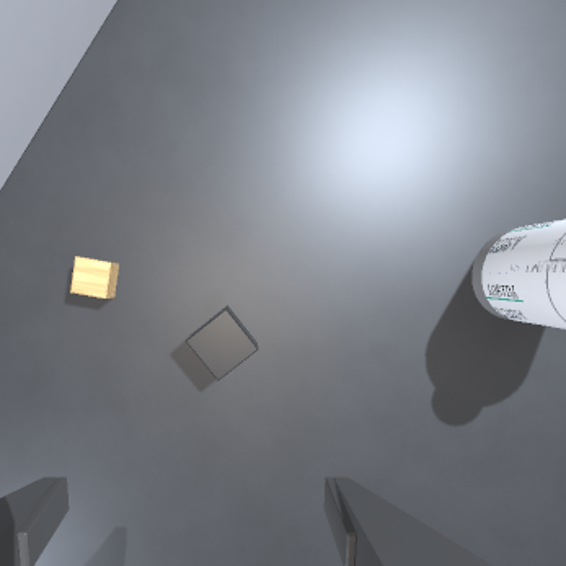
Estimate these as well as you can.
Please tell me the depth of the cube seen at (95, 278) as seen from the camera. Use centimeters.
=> 32.2 cm.
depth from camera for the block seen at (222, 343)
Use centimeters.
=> 32.0 cm.
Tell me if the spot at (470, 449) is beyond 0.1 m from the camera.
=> Yes.
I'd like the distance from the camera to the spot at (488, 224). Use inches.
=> 14.6 in.
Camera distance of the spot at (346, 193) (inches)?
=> 14.3 in.
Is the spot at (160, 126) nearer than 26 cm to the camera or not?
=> No.
